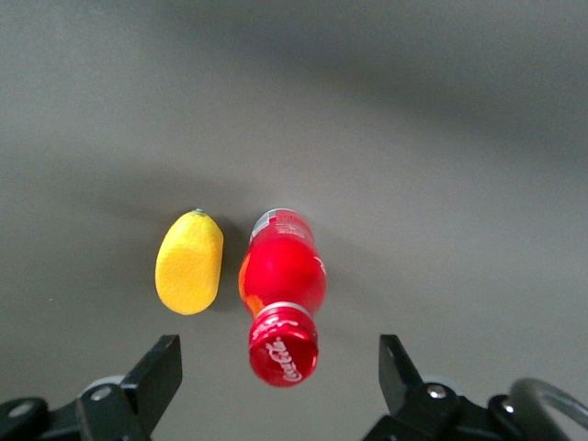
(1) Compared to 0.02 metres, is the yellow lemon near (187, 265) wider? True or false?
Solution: true
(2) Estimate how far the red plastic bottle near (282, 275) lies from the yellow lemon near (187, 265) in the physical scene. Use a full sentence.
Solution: A string stretched from the yellow lemon near (187, 265) to the red plastic bottle near (282, 275) would measure 0.106 metres.
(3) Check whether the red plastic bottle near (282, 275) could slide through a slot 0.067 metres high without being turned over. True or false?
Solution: false
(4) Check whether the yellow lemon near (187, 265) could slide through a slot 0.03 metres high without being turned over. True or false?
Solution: false
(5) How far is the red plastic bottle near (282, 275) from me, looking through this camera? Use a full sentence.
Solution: From where the picture was taken, the red plastic bottle near (282, 275) is about 0.180 metres away.
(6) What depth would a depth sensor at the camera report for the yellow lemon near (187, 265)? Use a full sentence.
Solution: The distance from the camera to the yellow lemon near (187, 265) is 0.257 metres.
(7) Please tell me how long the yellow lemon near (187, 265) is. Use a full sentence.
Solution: Measured along its longest side, the yellow lemon near (187, 265) is about 0.079 metres.
